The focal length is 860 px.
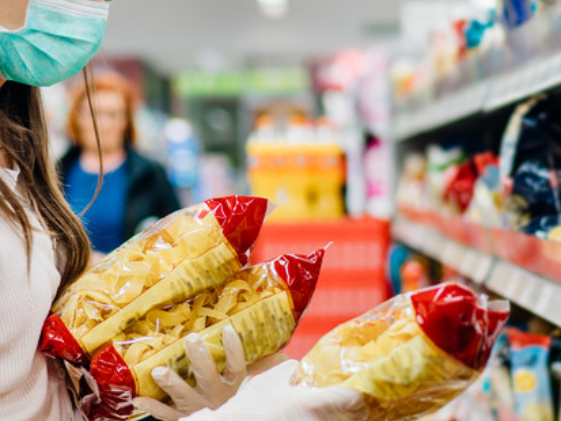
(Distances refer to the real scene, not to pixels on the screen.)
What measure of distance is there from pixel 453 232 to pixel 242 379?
1.30 meters

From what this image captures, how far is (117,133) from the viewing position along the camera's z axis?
394 centimetres

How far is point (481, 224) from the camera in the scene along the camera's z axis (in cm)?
206

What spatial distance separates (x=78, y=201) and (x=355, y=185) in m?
1.54

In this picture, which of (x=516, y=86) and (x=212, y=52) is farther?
(x=212, y=52)

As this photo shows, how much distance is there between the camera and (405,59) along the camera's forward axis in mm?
3731

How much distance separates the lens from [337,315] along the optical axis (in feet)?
11.3

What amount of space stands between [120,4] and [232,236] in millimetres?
11873

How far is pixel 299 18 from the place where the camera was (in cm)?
1382

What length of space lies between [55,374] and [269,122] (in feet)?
16.5

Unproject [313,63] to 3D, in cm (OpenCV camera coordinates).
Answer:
(59, -271, 1585)

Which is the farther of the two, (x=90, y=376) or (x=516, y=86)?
(x=516, y=86)

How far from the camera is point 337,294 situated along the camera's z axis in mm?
3446

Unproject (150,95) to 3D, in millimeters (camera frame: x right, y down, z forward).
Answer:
(-2636, -2317, 17176)

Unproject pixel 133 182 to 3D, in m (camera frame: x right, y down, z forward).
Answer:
(-0.67, -0.13, 3.87)

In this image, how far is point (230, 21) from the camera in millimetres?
13908

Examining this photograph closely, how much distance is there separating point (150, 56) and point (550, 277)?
46.2ft

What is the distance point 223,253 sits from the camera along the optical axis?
1.25 m

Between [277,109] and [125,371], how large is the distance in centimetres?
891

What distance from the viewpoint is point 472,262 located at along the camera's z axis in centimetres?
208

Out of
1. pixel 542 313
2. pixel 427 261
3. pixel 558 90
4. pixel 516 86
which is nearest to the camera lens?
pixel 542 313

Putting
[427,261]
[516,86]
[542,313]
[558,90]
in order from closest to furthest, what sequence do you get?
[542,313], [516,86], [558,90], [427,261]

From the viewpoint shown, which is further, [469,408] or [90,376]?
[469,408]
